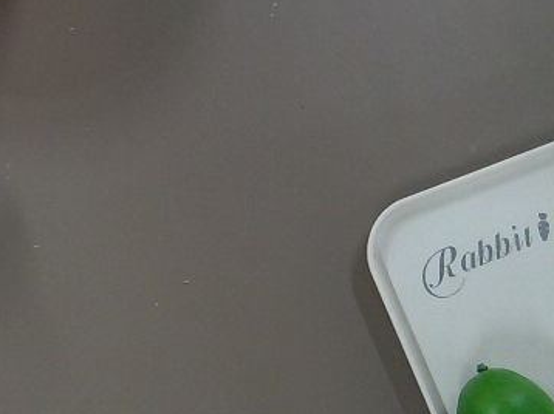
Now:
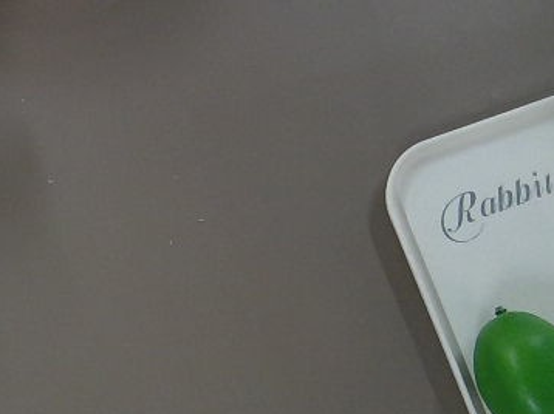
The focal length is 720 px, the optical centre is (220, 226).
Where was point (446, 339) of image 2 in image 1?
[430, 397]
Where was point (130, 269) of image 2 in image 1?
[116, 332]
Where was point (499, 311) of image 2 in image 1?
[480, 368]
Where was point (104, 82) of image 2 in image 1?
[88, 146]
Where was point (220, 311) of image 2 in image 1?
[206, 372]
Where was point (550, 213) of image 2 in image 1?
[530, 267]
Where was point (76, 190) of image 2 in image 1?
[62, 255]
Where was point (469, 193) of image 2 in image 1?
[450, 248]
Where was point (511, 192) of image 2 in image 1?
[491, 246]
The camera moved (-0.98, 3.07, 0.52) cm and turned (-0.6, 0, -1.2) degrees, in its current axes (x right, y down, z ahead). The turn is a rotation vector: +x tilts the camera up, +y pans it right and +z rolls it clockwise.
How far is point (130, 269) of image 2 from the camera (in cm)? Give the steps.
Match in image 1: (116, 332)
Lens distortion: small
Corrected for the turn = (116, 332) rotated by (0.6, 0, 1.2) degrees = (114, 322)
Parallax in y = 322 - 269 = 53 px
Pixels from centre = 322 - 226 = 96 px
Depth = (focal length * move down - pixels from centre * move ahead) / parallax = (720 * 3.07 - 96 * 0.52) / 53 = (2210.4 - 49.92) / 53 = 2160.48 / 53 = 40.8 cm
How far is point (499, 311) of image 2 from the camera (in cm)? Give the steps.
Match in image 1: (480, 368)
Lens distortion: small
Corrected for the turn = (480, 368) rotated by (0.6, 0, 1.2) degrees = (477, 366)
Parallax in y = 366 - 311 = 55 px
Pixels from centre = 366 - 226 = 140 px
Depth = (focal length * move down - pixels from centre * move ahead) / parallax = (720 * 3.07 - 140 * 0.52) / 55 = (2210.4 - 72.8) / 55 = 2137.6 / 55 = 38.9 cm
